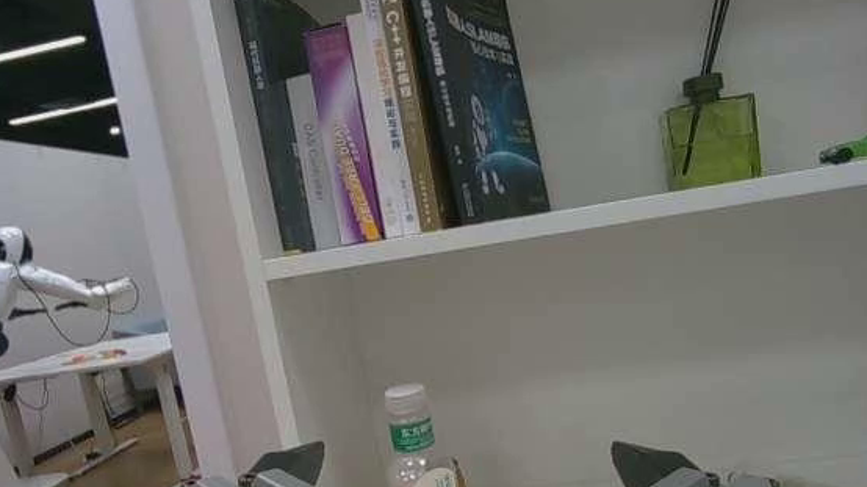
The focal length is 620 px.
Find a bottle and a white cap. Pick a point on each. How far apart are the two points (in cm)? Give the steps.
Bottle: pixel (423, 479), depth: about 57.2 cm
White cap: pixel (406, 398), depth: about 57.8 cm
Offset across the image: about 7.7 cm
Depth offset = 57.8 - 57.2 = 0.6 cm
Straight-line distance = sqrt(offset across the image^2 + depth offset^2) = sqrt(7.7^2 + 0.6^2) = 7.7 cm
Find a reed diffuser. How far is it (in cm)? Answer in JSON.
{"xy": [711, 132], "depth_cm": 66.9}
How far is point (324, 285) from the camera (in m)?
0.697
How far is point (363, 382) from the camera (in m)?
0.796
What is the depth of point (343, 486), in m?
0.668
